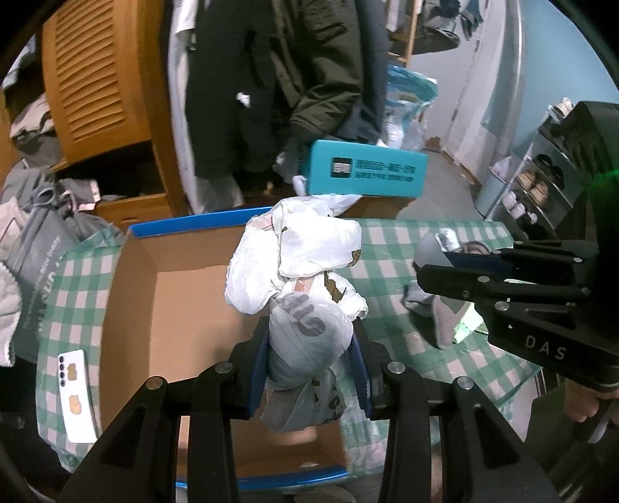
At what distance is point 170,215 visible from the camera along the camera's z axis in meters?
0.73

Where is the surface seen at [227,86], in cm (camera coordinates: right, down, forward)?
(-17.8, -38.6, 39.7)

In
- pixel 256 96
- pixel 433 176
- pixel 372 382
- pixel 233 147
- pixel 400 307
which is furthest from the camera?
pixel 433 176

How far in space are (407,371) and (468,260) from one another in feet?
0.32

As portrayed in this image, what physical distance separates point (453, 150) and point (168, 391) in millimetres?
2139

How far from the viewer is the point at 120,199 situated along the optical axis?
694mm

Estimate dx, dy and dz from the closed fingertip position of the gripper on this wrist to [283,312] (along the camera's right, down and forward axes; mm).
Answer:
(-11, -12, -27)

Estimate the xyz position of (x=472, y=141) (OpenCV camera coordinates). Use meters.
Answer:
(1.252, -0.910, 1.321)

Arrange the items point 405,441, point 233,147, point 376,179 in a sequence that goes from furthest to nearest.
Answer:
point 376,179, point 233,147, point 405,441

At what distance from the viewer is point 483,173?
52.61 inches

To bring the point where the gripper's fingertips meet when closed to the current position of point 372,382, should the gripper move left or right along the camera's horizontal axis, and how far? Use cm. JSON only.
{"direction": "right", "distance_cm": 2.3}

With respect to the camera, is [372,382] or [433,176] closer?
[372,382]

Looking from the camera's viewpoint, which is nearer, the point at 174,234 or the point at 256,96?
the point at 174,234

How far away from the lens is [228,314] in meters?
0.32

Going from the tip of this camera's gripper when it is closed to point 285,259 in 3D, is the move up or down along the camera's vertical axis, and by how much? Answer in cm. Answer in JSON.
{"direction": "up", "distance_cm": 3.5}

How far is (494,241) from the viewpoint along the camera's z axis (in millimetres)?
477

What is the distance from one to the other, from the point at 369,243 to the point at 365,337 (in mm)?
339

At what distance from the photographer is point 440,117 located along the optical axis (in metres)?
1.38

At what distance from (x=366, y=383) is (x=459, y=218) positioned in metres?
1.38

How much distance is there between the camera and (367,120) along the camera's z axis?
20.09 inches

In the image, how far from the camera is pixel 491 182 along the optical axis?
3.425 feet

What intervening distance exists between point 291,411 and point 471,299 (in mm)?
110

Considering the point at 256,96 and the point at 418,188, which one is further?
the point at 418,188

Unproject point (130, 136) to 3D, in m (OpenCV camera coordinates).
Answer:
(-0.504, -0.353, 0.464)

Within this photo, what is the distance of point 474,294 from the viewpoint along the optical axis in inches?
4.01

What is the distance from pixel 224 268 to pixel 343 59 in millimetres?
494

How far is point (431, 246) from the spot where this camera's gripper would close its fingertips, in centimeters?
11.1
